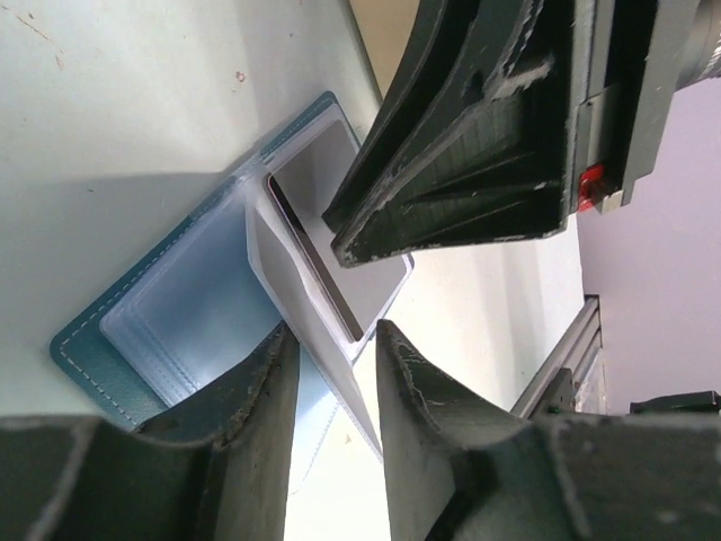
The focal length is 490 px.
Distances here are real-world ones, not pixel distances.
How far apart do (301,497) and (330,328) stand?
0.070m

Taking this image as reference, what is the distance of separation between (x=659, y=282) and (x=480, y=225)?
0.587 m

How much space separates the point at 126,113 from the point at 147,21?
1.25 inches

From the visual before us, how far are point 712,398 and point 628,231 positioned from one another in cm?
32.9

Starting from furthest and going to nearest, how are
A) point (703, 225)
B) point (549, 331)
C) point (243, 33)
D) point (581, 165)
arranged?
point (703, 225)
point (549, 331)
point (243, 33)
point (581, 165)

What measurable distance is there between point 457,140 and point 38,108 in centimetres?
11.8

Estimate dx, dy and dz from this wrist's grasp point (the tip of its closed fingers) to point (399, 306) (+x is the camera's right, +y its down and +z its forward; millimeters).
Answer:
(28, 1, 116)

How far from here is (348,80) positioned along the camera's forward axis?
23.5 centimetres

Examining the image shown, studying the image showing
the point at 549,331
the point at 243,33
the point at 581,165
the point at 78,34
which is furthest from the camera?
the point at 549,331

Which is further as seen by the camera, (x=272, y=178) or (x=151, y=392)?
(x=272, y=178)

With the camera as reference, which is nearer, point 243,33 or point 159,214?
point 159,214

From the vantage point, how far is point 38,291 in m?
0.121

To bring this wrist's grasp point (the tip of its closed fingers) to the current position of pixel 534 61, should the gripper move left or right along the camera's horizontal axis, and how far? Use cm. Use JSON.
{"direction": "right", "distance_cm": 5.2}

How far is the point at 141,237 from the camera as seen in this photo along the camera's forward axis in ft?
0.474

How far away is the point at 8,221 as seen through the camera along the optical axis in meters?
0.116

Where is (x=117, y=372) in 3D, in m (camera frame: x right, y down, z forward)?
(-0.068, 0.029, 0.133)

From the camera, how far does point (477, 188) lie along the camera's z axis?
0.161 metres

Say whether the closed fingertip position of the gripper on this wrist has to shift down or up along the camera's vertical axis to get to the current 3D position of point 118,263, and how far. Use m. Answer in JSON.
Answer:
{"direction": "up", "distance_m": 0.020}

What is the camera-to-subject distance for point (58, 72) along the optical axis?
127mm

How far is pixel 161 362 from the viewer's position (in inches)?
5.59

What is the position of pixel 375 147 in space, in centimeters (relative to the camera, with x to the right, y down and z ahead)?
(0.5, -4.4, 17.2)

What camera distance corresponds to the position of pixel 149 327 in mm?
140

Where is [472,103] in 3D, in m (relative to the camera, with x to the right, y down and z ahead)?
(0.030, -0.045, 0.132)

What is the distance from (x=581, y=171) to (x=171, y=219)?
0.433 ft

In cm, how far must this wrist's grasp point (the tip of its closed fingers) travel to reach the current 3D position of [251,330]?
3.8

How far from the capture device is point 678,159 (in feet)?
1.972
